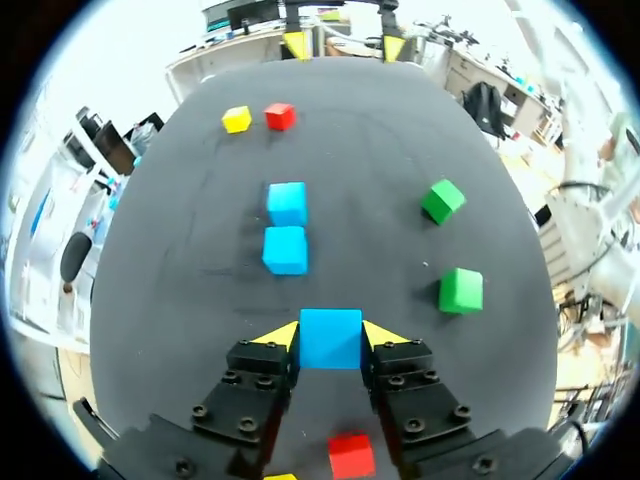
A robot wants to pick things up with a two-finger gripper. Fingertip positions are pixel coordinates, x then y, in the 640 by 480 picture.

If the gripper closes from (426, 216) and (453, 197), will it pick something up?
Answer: Yes

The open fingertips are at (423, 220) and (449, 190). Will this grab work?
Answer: Yes

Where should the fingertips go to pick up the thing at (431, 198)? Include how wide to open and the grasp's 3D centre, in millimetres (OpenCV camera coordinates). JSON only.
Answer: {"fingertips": [[422, 184], [459, 229]], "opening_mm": 65, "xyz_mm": [120, -41, 202]}

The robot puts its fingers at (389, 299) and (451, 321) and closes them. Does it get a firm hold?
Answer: No

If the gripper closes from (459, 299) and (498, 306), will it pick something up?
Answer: No

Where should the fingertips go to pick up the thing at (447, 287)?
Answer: [[418, 285], [485, 299]]

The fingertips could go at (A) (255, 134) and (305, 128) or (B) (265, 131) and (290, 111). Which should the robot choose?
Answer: B

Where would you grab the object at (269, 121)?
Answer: [[268, 134], [295, 110]]

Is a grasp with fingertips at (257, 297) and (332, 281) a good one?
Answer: No

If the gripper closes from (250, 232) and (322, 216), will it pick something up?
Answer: No

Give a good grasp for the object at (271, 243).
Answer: [[260, 256], [319, 255]]

